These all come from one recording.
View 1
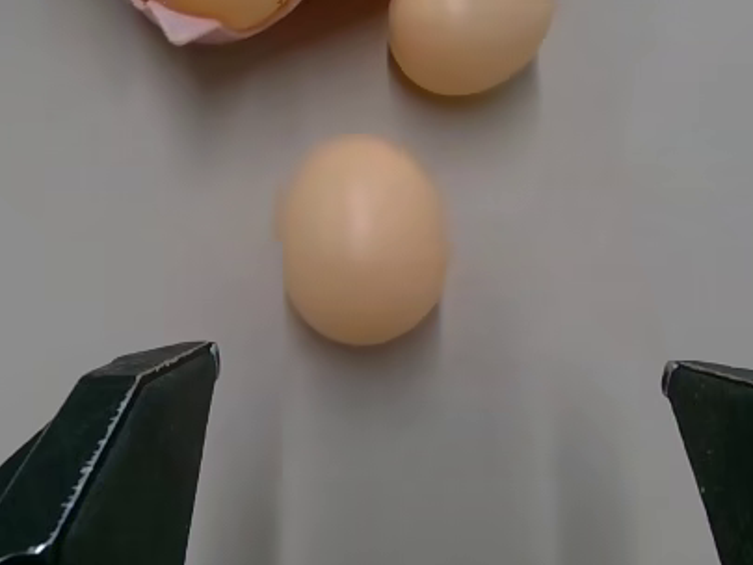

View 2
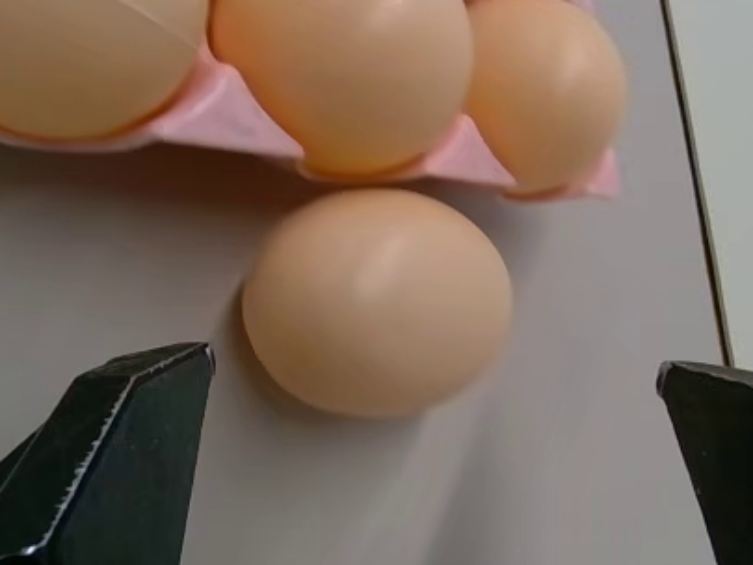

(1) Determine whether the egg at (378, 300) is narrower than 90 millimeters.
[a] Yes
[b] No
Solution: a
